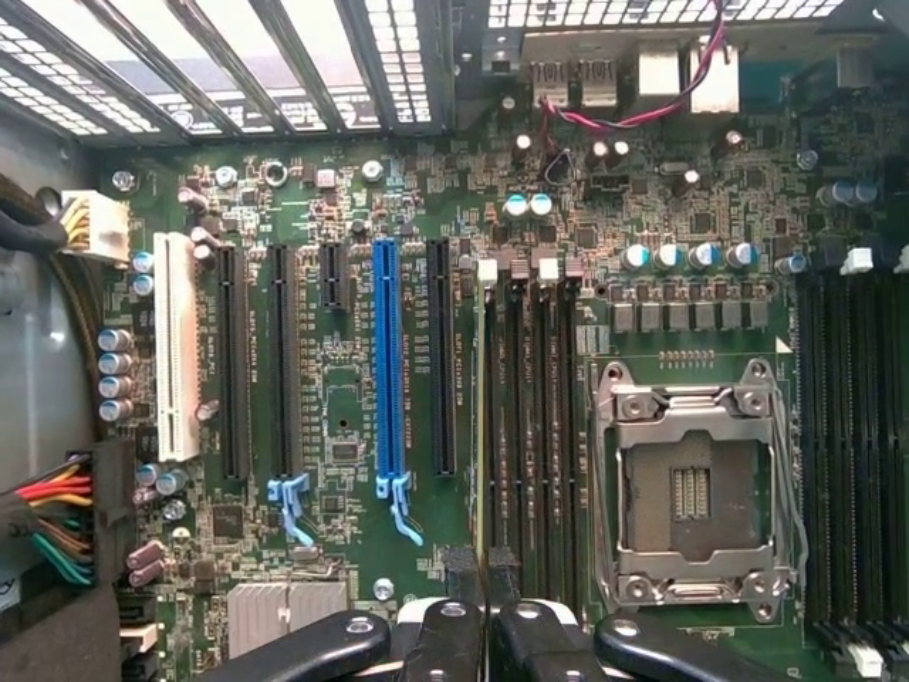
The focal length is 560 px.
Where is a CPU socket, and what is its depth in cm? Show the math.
Pixel: (692, 475)
Endpoints: (691, 386), (695, 602)
Size in the image = √((695 − 691)² + (602 − 386)²) = 216 px
True size ≈ 8.3 cm
Distance from the camera = focal length × true size / size in the image = 560 × 8.3 / 216 = 21.5 cm
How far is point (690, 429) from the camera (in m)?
0.215
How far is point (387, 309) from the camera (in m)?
0.212
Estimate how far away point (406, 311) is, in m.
0.222
